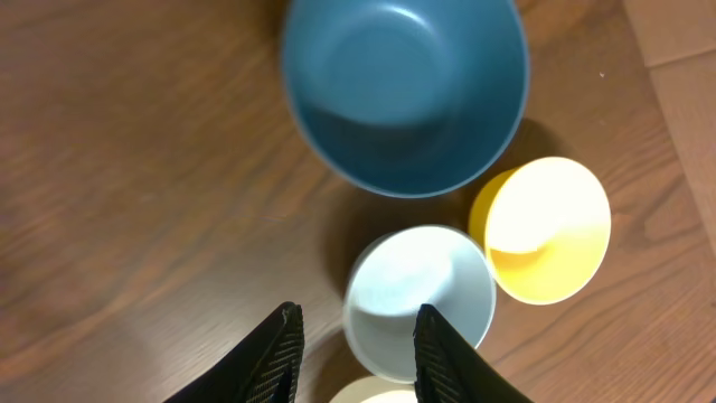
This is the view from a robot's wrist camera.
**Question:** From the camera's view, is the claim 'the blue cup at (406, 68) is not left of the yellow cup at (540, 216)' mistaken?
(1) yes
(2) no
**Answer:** 1

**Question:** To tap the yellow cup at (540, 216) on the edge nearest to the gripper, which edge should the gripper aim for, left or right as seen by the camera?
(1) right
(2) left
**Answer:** 2

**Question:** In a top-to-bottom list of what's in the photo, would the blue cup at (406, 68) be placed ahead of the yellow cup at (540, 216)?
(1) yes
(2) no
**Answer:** 1

